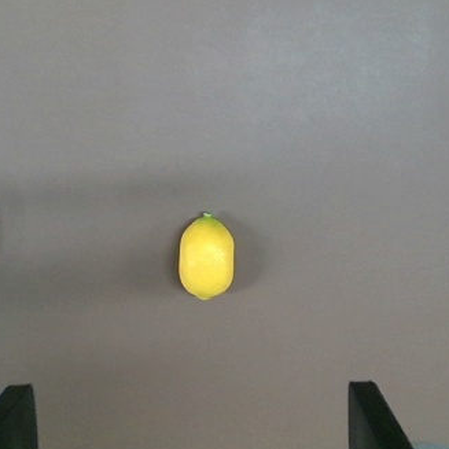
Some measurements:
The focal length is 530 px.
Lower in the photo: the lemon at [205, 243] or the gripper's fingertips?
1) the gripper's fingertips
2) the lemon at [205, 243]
1
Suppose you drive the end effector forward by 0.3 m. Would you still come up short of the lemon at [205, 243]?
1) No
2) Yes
2
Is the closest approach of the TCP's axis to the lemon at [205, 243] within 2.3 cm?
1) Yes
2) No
2
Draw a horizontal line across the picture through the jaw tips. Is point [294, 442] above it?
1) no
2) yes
1
